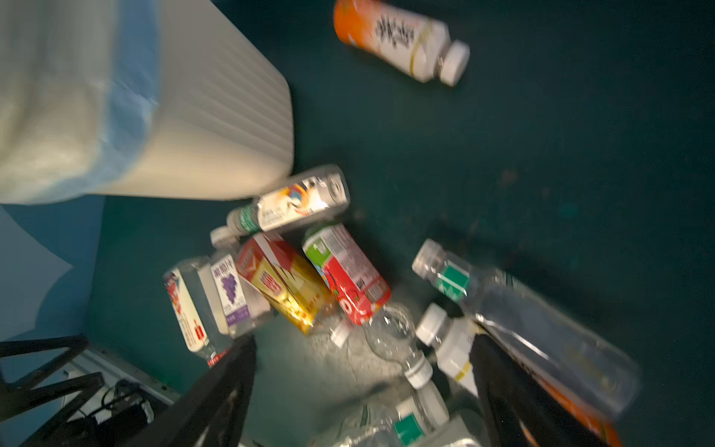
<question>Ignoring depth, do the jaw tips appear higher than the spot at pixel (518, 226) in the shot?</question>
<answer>no</answer>
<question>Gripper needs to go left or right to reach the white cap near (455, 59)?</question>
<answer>right</answer>
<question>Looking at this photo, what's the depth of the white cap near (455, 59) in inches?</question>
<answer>11.7</answer>
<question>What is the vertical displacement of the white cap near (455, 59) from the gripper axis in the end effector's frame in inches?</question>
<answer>up 4.2</answer>
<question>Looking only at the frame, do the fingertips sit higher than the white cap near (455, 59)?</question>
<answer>no</answer>
